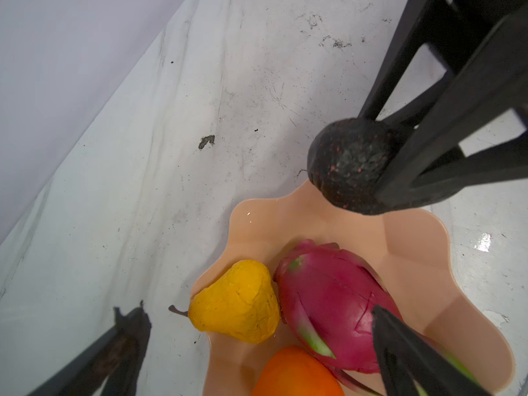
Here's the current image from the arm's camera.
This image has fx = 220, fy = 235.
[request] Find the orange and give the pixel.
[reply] (296, 374)
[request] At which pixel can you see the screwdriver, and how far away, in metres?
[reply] not in frame
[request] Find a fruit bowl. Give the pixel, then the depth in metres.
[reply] (431, 240), 0.190 m
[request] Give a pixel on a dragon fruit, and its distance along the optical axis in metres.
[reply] (327, 294), 0.175 m
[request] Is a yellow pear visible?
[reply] yes
